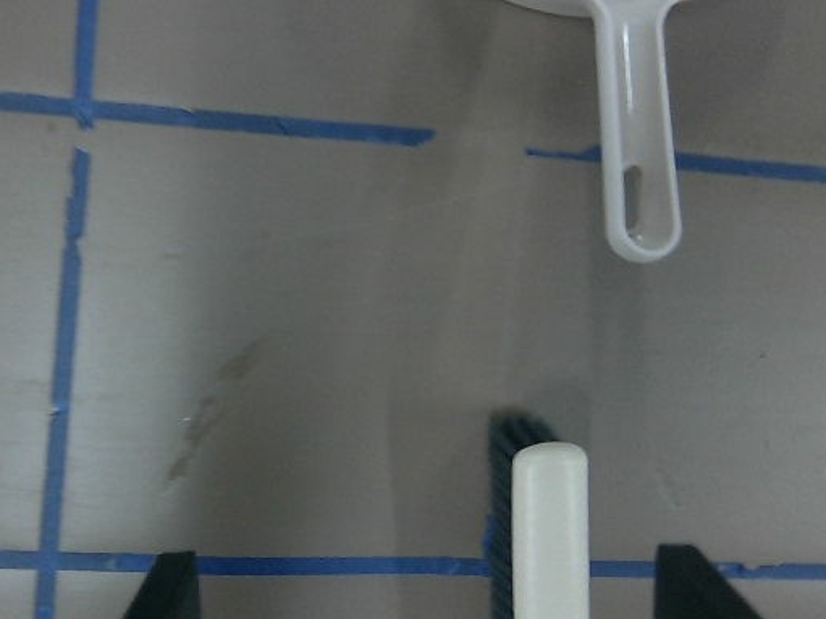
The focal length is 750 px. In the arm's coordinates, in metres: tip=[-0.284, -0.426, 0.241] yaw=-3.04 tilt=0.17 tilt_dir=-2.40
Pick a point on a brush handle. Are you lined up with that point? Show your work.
Brush handle: pixel (550, 555)
Spot straight below the gripper: (326, 402)
Gap right in the image ≈ 0.106 m
Gap up in the image ≈ -0.073 m
Image right, in the arm's axes = (cos(yaw), sin(yaw)) = (cos(-3.04), sin(-3.04)) = (-0.995, -0.101)
Image up, in the arm's axes = (-sin(yaw), cos(yaw)) = (0.101, -0.995)
Move = gap right × image right + gap up × image up = 0.106 × (-0.995, -0.101) + (-0.073) × (0.101, -0.995) = (-0.113, 0.062) m
Target = tip + move = (-0.284, -0.426) + (-0.113, 0.062) = (-0.397, -0.364) m
Distance to move = √((-0.113)² + 0.062²) = 0.129 m
Lined up (within 0.02 m)? 0.129 ≥ 0.02, so no
